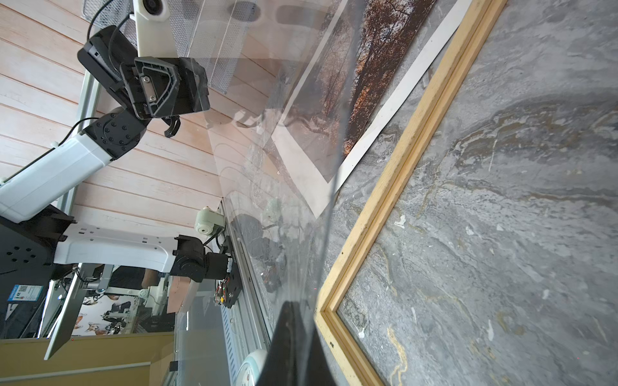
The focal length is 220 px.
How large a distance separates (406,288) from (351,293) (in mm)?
68

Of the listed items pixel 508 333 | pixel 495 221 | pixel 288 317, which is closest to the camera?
pixel 288 317

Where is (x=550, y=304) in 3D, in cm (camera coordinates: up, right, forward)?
(-6.9, 16.4, 13.8)

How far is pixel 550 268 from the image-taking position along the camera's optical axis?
142 mm

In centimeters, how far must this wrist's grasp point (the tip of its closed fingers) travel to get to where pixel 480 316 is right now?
16.2

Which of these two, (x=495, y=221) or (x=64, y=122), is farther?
(x=64, y=122)

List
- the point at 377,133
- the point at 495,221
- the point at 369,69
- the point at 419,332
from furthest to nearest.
the point at 369,69 > the point at 377,133 > the point at 419,332 > the point at 495,221

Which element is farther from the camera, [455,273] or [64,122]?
[64,122]

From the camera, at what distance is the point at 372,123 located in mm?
300

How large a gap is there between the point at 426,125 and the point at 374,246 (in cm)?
13.5

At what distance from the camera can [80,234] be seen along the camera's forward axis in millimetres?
406

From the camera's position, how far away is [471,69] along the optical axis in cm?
21.3

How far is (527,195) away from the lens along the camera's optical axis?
0.16 meters

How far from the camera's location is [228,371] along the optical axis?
0.45 metres

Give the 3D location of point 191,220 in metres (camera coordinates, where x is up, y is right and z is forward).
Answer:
(-0.114, -0.393, 0.832)

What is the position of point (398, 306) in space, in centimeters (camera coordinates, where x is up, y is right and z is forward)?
(-10.8, 10.3, 21.1)

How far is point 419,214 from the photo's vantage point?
8.60 inches

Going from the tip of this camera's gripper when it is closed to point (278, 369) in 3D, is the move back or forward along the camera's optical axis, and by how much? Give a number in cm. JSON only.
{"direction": "back", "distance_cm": 3.4}

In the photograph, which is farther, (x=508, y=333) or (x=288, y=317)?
(x=508, y=333)

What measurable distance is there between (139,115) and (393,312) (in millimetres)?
376

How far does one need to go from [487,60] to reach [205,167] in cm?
76.0

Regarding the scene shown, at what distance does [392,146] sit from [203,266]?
47.2cm

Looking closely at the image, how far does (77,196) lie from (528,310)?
38.00 inches

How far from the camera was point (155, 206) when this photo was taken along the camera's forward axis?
29.86 inches

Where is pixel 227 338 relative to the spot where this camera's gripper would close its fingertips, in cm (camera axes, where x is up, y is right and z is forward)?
(-26.7, -14.9, 39.4)

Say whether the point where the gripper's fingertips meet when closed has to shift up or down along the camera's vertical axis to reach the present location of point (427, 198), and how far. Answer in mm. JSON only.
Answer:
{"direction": "up", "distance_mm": 41}

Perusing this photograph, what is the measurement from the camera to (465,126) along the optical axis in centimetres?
20.4
